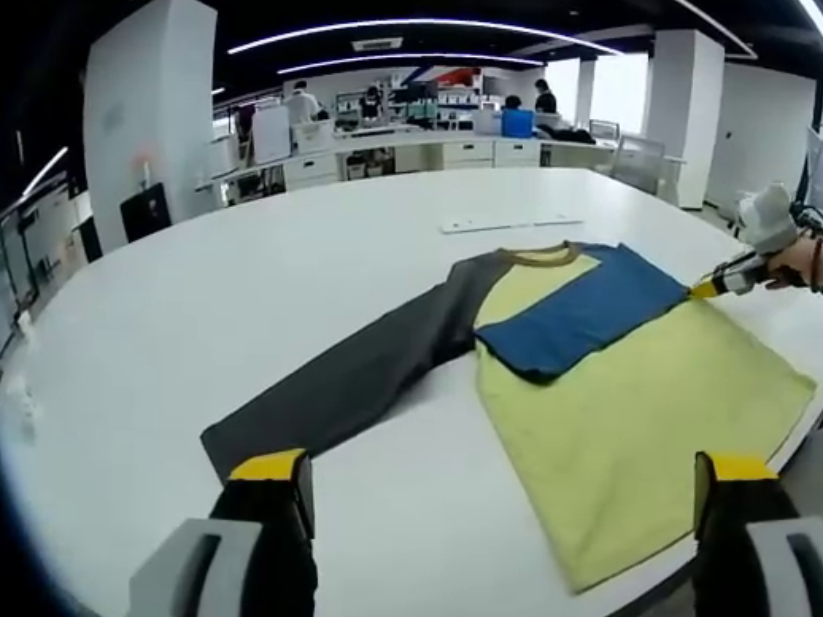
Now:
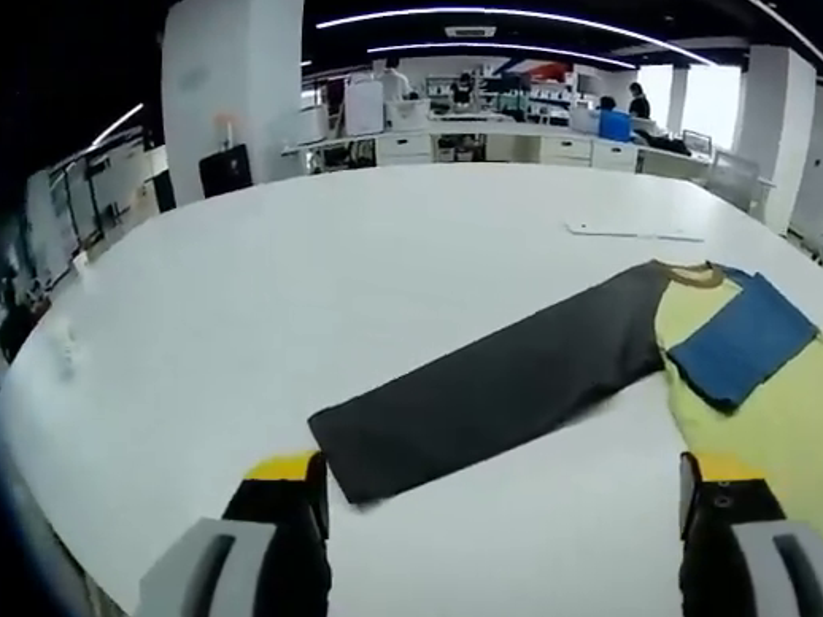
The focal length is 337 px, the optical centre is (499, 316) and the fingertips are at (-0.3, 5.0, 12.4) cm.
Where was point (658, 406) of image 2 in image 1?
[473, 383]
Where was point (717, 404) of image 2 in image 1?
[528, 376]
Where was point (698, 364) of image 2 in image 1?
[515, 340]
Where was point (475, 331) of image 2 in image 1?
[337, 334]
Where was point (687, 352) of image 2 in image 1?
[504, 330]
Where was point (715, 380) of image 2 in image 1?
[533, 353]
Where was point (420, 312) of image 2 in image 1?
[297, 325]
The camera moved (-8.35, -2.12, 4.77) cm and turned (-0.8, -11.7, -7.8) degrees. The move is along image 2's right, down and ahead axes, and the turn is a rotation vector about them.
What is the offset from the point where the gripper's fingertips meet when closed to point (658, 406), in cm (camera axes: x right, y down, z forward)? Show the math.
In image 1: (473, 383)
Lens distortion: too large to triangulate
Estimated depth: about 25.2 cm
Right of the camera: about 13.3 cm
Down from the camera: about 7.5 cm
From the fingertips = (right, down, depth) - fingertips = (13.3, 7.5, 25.2) - (-0.3, 5.0, 12.4) = (13.6, 2.5, 12.8) cm
Would closing now pinch that exact spot? no
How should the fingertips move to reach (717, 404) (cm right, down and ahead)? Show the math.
In image 1: (528, 376)
Lens distortion: too large to triangulate
Estimated depth: about 24.7 cm
Right of the camera: about 19.4 cm
Down from the camera: about 7.8 cm
From the fingertips = (right, down, depth) - fingertips = (19.4, 7.8, 24.7) - (-0.3, 5.0, 12.4) = (19.7, 2.8, 12.3) cm
Would closing now pinch that exact spot? no
